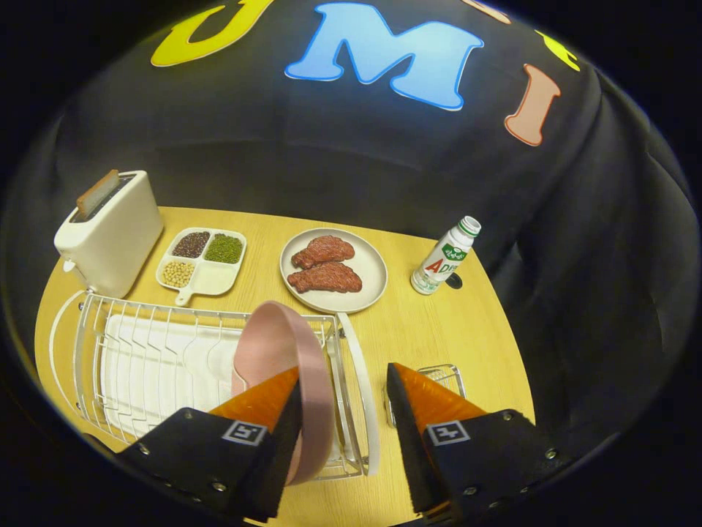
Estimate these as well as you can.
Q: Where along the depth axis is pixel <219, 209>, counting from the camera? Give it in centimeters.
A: It's roughly 54.6 cm from the lens.
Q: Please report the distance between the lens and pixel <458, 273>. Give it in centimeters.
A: It's 56.1 cm away.
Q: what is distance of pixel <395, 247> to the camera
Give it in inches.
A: Around 22.8 in.
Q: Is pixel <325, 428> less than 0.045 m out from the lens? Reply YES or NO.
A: NO.
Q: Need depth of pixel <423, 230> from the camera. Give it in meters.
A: It's 0.642 m away.
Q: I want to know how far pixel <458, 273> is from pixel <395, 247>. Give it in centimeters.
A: Somewhere around 17.9 cm.
